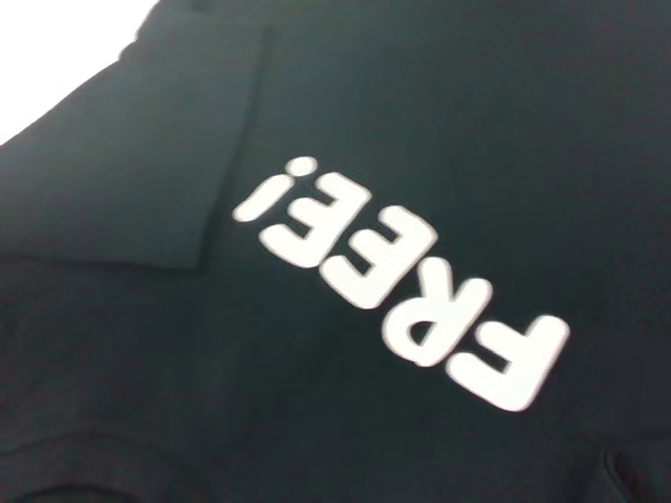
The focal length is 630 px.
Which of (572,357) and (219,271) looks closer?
(572,357)

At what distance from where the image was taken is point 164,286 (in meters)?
0.323

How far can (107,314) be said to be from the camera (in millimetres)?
321

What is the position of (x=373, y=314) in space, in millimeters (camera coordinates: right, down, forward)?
(15, 29, 293)

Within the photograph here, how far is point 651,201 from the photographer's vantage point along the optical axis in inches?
11.60

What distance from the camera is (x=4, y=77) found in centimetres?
43.7

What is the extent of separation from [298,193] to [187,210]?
6.1cm

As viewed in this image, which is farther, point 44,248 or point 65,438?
point 44,248

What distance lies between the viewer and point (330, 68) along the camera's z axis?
0.379 meters

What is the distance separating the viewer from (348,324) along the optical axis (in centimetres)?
29.3

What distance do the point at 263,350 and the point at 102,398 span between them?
3.08 inches

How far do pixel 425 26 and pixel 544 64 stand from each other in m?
0.076

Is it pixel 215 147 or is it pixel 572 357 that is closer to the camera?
pixel 572 357

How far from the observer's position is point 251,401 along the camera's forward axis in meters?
0.283

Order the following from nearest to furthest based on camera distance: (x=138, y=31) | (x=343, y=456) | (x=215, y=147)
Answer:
(x=343, y=456) < (x=215, y=147) < (x=138, y=31)

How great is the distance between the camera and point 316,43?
0.392m

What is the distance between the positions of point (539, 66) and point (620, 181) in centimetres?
8.5

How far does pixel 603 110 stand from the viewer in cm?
32.5

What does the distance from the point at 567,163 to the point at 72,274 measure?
259 mm

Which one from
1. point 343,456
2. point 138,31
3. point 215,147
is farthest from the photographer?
point 138,31

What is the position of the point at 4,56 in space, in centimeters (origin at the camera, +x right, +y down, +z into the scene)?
(-23.6, -13.8, 44.8)

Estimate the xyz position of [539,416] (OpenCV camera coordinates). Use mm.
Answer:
(79, 66, 256)

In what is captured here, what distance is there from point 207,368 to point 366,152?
14.0 cm
